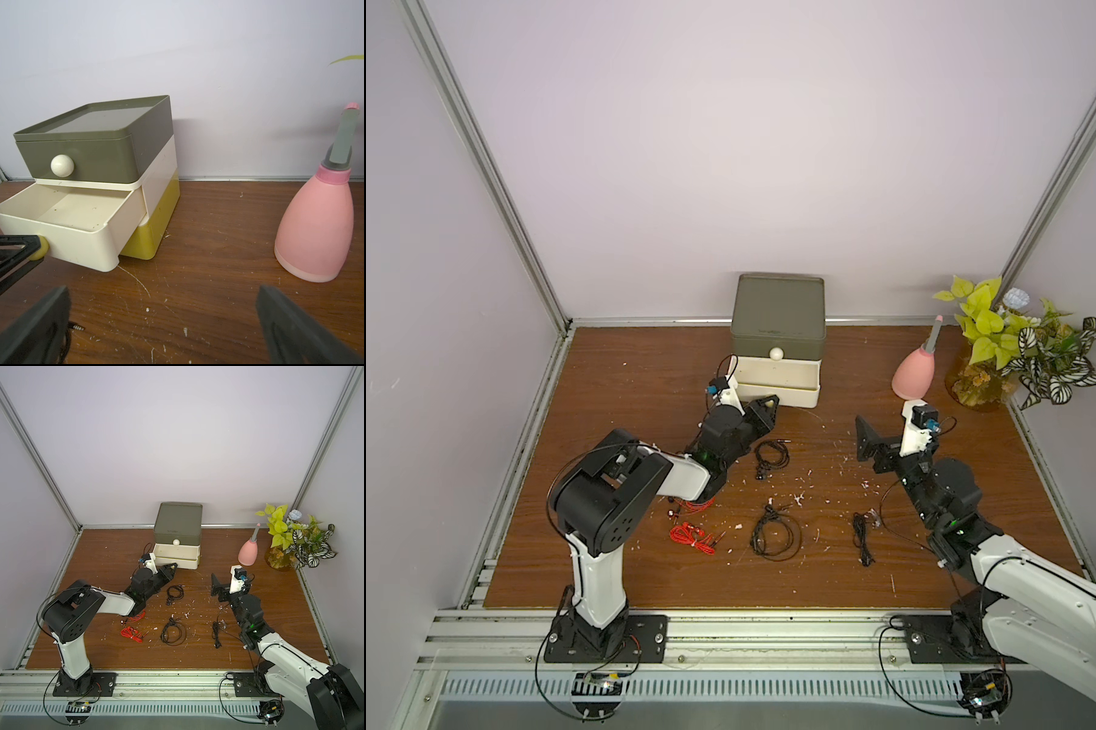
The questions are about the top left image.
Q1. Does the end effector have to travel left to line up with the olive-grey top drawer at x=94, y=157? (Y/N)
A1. Y

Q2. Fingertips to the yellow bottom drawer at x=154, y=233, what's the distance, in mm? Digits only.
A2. 253

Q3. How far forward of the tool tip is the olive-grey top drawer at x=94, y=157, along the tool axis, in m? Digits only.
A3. 0.197

